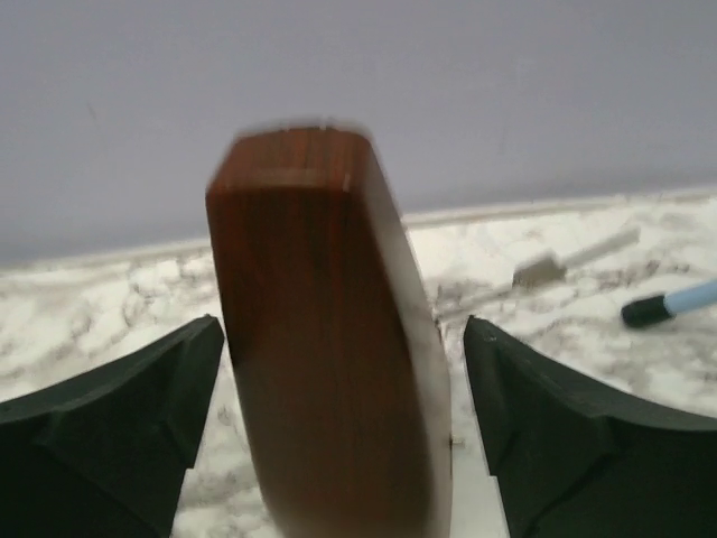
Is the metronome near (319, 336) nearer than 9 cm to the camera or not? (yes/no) no
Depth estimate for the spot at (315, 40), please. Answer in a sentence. The spot at (315, 40) appears at a camera distance of 28.5 cm.
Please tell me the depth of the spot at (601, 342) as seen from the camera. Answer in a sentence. The spot at (601, 342) lies at roughly 28.3 cm from the camera.
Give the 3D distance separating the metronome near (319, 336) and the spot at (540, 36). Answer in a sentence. As the crow flies, the metronome near (319, 336) to the spot at (540, 36) is 27.6 cm.
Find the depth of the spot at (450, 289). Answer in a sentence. The range from the camera to the spot at (450, 289) is 32.6 cm.
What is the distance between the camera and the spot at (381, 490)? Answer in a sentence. By my estimate, the spot at (381, 490) is 14.4 cm from the camera.
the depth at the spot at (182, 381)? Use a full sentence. The camera's distance to the spot at (182, 381) comes out to 11.5 cm.
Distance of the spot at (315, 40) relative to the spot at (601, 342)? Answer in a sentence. The vector from the spot at (601, 342) to the spot at (315, 40) has a length of 27.0 cm.
